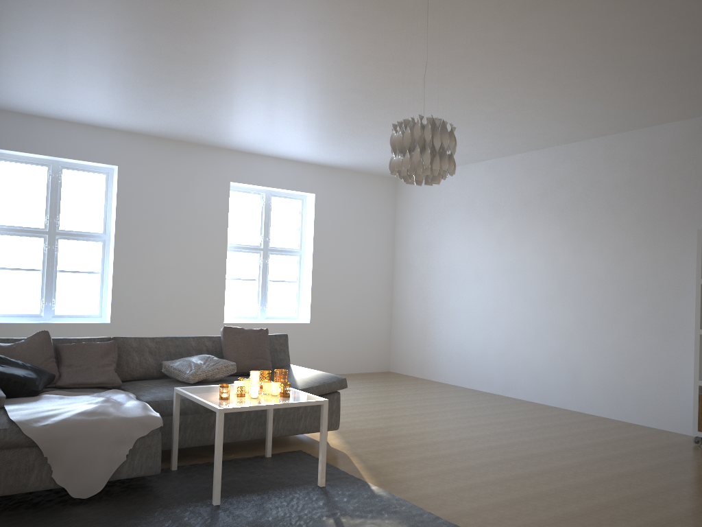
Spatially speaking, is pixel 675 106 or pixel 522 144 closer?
pixel 675 106

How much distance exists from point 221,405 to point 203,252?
4.20 m

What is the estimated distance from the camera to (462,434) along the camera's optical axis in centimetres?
498

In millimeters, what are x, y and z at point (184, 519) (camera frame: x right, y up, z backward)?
(-805, -1191, -2945)

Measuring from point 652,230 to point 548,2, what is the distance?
3.04 m

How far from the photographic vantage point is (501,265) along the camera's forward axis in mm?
7136

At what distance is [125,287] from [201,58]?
316 centimetres

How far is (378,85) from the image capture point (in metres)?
4.86

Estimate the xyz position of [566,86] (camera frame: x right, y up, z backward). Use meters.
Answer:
(1.67, 1.44, -4.72)

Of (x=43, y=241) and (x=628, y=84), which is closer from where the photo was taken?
(x=628, y=84)

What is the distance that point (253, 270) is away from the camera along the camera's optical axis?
783 centimetres

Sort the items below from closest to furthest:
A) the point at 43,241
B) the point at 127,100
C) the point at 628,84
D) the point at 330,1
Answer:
1. the point at 330,1
2. the point at 628,84
3. the point at 127,100
4. the point at 43,241

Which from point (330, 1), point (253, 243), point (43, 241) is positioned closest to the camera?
point (330, 1)

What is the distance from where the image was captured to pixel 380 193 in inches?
341

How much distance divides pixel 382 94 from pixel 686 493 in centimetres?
361

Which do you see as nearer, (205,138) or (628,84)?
(628,84)

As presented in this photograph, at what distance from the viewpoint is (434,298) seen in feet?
26.5

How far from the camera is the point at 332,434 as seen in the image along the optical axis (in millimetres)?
4828

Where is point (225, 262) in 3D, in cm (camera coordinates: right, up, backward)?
(-152, 13, -734)

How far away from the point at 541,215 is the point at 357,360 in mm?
3247

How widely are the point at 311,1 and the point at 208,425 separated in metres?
2.70

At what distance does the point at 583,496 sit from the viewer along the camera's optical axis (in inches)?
139

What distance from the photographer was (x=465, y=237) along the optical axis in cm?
764
